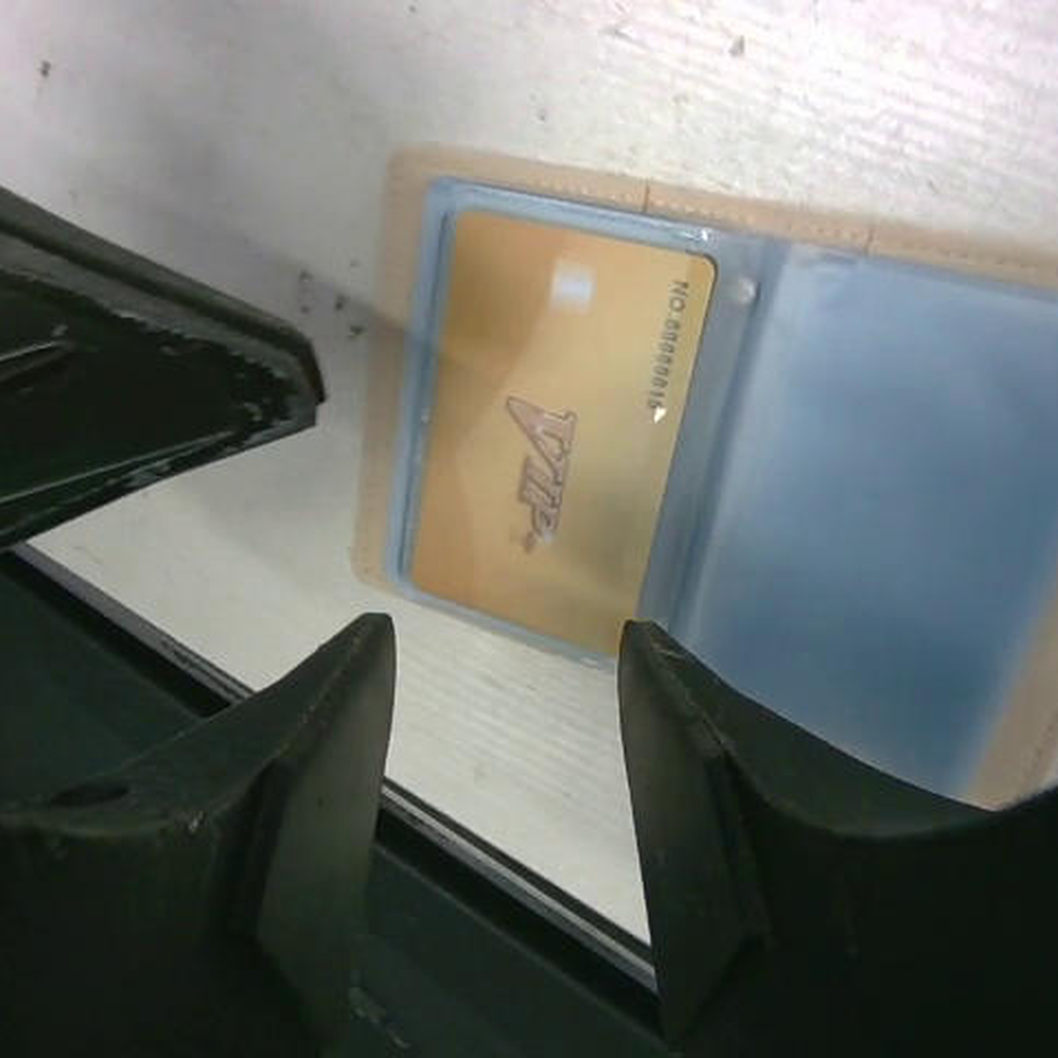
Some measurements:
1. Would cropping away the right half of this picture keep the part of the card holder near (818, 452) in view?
no
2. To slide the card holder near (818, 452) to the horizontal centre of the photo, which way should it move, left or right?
left
